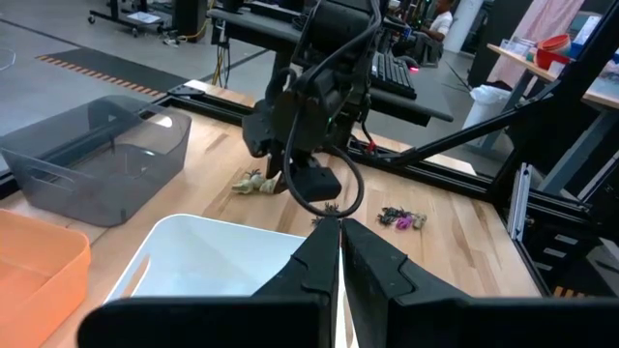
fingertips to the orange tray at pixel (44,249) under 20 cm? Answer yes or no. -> No
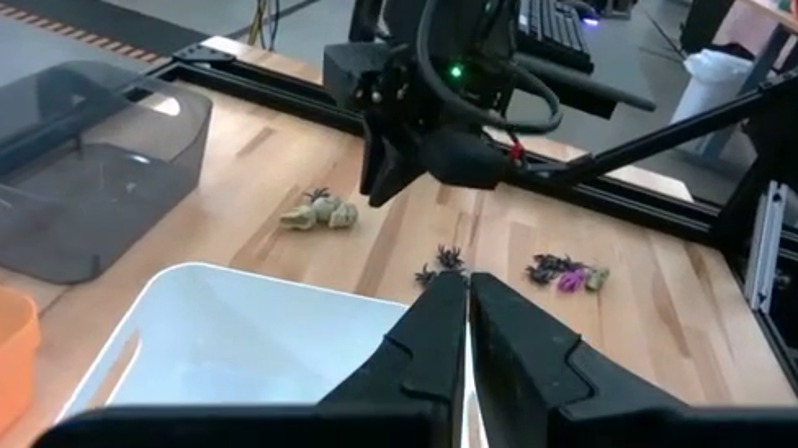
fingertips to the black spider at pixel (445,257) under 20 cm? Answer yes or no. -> No
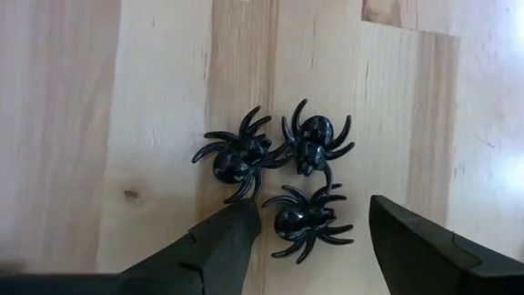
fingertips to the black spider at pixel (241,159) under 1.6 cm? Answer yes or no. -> No
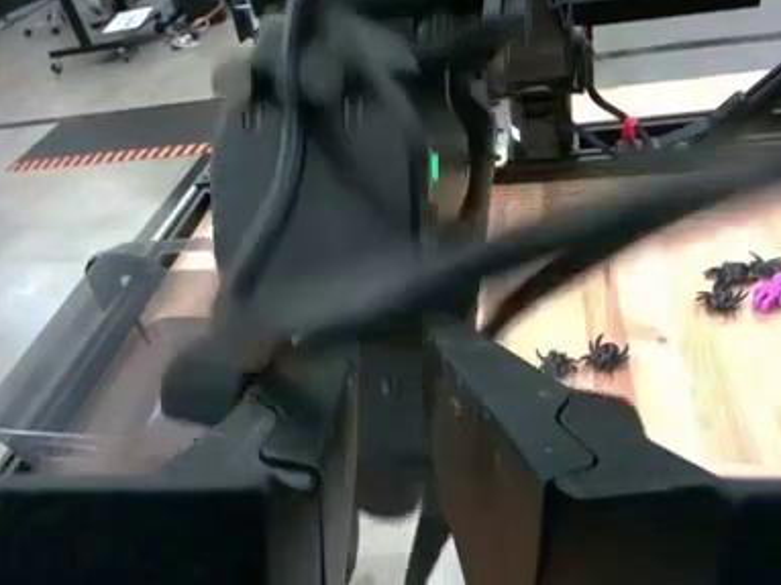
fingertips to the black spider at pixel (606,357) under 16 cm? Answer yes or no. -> No
